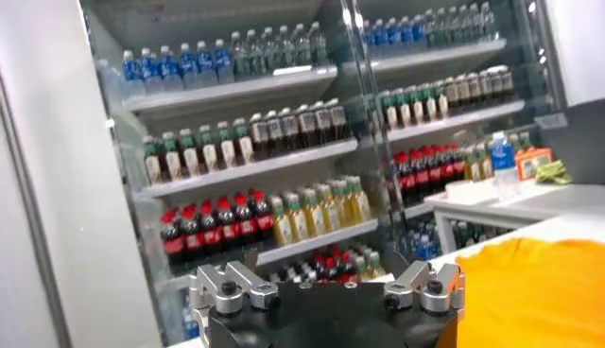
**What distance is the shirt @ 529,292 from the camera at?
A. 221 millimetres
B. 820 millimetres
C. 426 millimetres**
C

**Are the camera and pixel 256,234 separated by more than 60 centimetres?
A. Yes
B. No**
A

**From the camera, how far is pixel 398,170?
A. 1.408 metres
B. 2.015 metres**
A

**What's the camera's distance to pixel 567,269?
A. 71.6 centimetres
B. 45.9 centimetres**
B

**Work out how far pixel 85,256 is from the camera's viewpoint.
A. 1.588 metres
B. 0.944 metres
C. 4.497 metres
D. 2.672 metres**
A

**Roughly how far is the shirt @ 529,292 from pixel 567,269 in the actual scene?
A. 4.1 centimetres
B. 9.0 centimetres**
B

